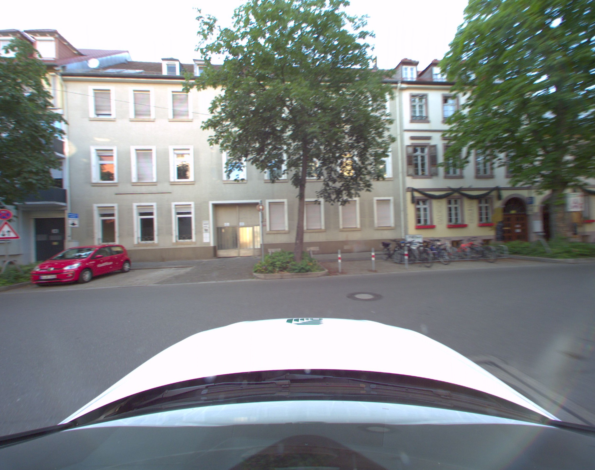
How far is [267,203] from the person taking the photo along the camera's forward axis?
1515 centimetres

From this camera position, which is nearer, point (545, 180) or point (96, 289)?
point (96, 289)

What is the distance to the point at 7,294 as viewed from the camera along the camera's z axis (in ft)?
24.5

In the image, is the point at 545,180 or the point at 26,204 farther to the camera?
the point at 26,204

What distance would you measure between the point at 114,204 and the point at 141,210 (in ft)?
5.18

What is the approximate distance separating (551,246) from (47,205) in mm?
27651

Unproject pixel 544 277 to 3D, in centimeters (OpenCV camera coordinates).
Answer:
(753, 134, 689)

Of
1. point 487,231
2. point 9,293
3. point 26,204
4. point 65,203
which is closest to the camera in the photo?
point 9,293

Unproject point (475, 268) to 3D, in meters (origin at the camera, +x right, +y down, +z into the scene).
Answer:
(7.14, 1.41, 9.11)

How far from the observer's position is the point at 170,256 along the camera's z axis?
47.7ft

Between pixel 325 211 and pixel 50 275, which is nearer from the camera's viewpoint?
pixel 50 275

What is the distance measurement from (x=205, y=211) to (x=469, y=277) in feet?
47.0

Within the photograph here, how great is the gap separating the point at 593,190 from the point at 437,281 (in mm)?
21207

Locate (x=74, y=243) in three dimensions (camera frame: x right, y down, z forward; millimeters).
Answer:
(-11903, 490, 11675)

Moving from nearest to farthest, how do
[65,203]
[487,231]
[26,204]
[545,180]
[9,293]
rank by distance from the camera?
[9,293] → [545,180] → [26,204] → [65,203] → [487,231]

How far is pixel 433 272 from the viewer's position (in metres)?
8.57

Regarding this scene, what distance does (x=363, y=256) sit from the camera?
13.4 metres

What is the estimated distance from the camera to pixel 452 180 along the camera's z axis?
16.3 metres

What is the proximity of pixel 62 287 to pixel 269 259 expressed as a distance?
25.3ft

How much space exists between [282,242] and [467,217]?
1368 cm

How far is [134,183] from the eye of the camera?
47.3ft

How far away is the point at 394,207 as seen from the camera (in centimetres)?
1577

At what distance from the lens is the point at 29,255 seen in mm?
14184
